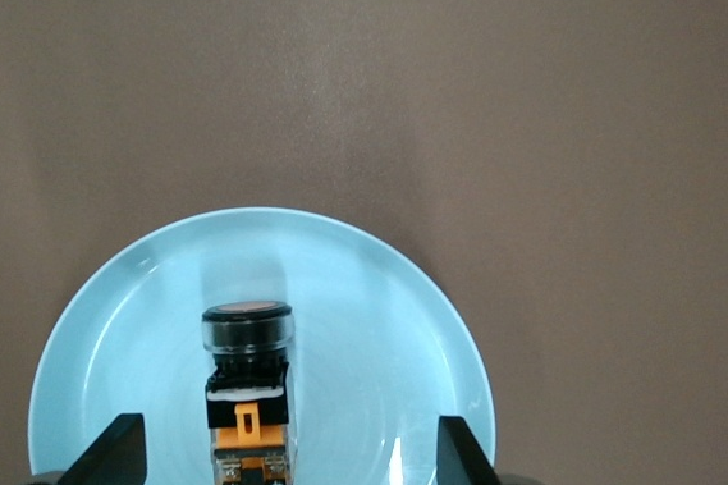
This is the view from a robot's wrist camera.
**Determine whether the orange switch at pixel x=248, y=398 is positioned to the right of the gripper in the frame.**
no

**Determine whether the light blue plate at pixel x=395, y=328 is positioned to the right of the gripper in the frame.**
yes

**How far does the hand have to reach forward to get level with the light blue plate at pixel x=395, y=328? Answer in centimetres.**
4.6

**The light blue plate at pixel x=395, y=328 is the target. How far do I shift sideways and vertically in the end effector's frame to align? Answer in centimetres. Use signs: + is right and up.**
(4.1, 2.8)

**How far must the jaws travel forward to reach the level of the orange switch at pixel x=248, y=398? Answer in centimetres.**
1.5

